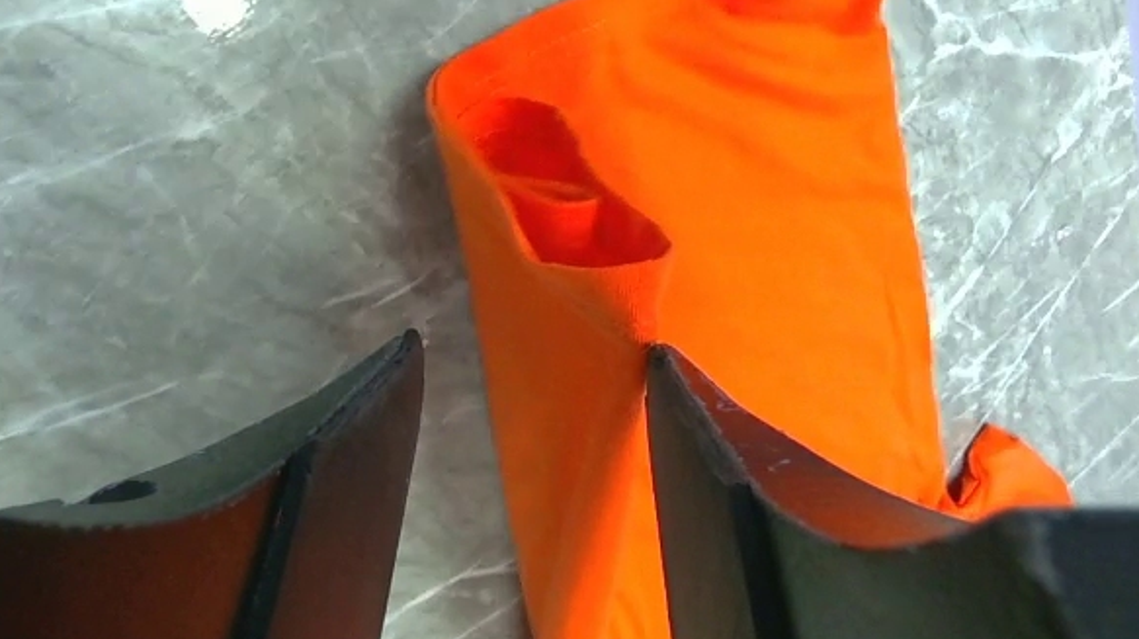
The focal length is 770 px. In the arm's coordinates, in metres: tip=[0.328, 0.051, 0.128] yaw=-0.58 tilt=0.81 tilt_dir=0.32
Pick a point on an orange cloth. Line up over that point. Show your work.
Orange cloth: at (673, 153)
Where the gripper would land: (347, 234)
Gap right in the image: about 0.129 m
Gap up in the image: about 0.018 m
Image right, in the arm's axes = (cos(yaw), sin(yaw)) = (cos(-0.58), sin(-0.58)) = (0.836, -0.548)
Image up, in the arm's axes = (-sin(yaw), cos(yaw)) = (0.548, 0.836)
Move = gap right * image right + gap up * image up = 0.129 * (0.836, -0.548) + 0.018 * (0.548, 0.836) = (0.118, -0.056) m
New position = tip + move = (0.328, 0.051) + (0.118, -0.056) = (0.446, -0.005) m
Distance to move = sqrt(0.118^2 + (-0.056)^2) = 0.131 m
Lined up to begin with (within 0.02 m)? 0.131 >= 0.02, so no
